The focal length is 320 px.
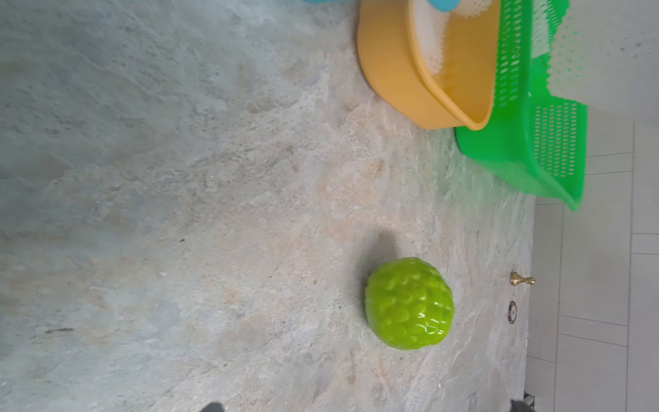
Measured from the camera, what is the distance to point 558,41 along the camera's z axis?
252mm

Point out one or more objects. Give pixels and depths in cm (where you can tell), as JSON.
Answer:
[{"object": "loose custard apple", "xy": [408, 304], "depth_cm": 23.8}, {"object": "dark ring", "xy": [513, 312]}]

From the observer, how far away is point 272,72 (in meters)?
0.227

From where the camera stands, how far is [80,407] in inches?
6.07

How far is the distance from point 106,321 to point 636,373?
0.804 m

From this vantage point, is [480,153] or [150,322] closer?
[150,322]

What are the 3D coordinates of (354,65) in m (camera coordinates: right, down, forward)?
(0.023, -0.110, 0.281)

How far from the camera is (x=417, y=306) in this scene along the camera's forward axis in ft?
0.775

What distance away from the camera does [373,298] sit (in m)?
0.255

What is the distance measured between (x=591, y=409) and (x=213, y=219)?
786 mm

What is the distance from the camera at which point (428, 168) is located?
0.357 m

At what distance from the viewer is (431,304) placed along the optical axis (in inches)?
9.35

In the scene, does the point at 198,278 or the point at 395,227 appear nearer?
the point at 198,278

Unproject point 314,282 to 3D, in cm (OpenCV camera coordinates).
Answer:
(-1.0, 5.5, 24.5)

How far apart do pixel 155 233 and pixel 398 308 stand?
0.165m

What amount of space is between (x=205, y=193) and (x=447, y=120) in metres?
0.220

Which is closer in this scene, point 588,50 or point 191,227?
point 191,227

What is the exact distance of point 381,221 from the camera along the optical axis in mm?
299
